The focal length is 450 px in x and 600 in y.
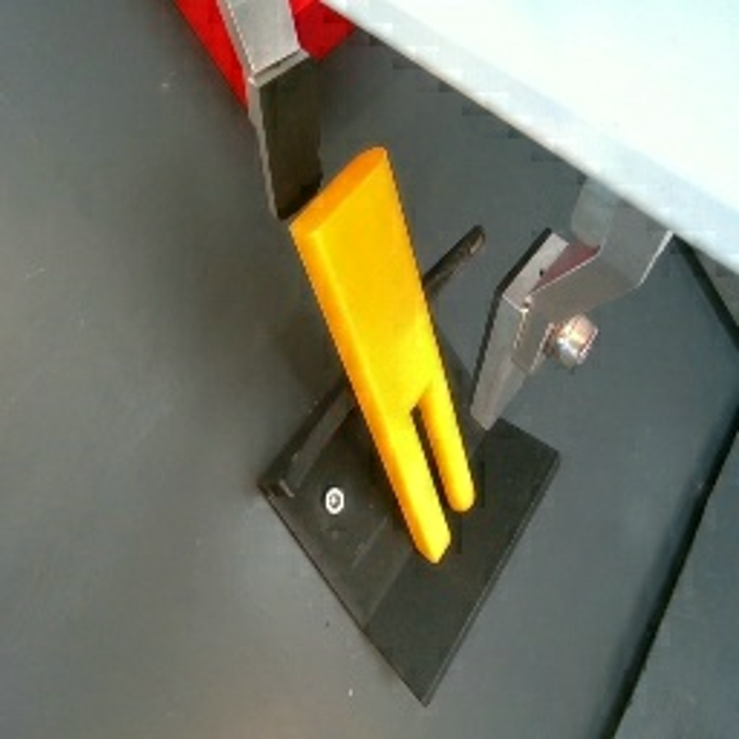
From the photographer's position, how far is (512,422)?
0.914 ft

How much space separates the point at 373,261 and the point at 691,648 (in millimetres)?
276

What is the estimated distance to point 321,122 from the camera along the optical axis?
26.4cm

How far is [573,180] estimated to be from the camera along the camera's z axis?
0.324 meters

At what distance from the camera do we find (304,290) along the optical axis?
24.6cm

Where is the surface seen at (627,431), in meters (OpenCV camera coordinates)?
(0.184, 0.032, 0.309)

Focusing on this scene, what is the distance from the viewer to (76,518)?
0.646 ft

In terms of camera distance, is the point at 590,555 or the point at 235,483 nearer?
the point at 235,483

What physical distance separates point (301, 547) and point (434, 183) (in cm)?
18.3

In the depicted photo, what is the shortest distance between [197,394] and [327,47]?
6.67 inches

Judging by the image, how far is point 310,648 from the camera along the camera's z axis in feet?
0.727

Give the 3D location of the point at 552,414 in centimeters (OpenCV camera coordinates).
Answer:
(12.4, 2.2, 29.0)

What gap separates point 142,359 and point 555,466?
0.214m

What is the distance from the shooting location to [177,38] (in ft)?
0.793

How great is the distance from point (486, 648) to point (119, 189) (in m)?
0.267

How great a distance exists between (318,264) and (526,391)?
0.617 feet

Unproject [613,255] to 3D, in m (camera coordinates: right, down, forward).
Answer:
(0.050, -0.017, 0.088)

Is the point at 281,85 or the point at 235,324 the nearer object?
the point at 281,85

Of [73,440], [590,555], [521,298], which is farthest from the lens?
[590,555]

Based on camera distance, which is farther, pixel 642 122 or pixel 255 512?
pixel 255 512

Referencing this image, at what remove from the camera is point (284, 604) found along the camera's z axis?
220 mm

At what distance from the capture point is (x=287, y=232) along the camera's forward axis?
0.811 ft

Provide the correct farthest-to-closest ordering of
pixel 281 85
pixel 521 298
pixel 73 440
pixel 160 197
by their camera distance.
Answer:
pixel 160 197, pixel 73 440, pixel 281 85, pixel 521 298
